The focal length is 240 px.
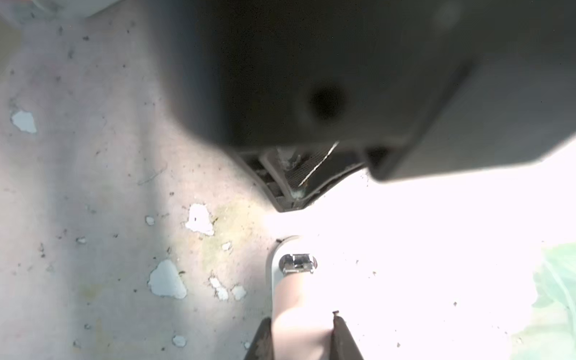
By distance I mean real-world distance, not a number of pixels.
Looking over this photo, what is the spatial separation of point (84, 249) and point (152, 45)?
0.102m

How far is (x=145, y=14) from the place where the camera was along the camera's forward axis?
122mm

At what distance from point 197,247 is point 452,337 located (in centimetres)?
15.1

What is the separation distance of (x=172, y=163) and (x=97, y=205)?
0.043m

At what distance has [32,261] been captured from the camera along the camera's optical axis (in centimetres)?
13.1

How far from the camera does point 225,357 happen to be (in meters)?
0.134

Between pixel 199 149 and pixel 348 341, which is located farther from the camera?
pixel 199 149

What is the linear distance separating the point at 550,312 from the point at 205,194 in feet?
0.676

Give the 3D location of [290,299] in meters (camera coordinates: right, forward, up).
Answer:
(0.001, 0.083, -0.038)

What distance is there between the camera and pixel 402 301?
0.431 ft

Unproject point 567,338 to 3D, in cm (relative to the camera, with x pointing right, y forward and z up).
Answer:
(16.6, 13.3, -8.7)

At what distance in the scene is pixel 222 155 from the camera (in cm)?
12.7

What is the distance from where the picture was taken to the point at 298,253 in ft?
0.421

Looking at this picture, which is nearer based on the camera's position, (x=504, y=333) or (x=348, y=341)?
(x=348, y=341)

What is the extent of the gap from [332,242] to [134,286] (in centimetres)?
10.6

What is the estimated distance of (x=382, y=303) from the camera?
0.431 ft

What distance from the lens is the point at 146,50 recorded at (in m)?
0.123

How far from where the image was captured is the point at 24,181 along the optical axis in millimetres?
128

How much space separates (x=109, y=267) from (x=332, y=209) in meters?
0.119

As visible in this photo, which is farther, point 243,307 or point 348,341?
point 243,307

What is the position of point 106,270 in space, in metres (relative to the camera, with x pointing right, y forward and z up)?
(-0.094, 0.131, -0.044)
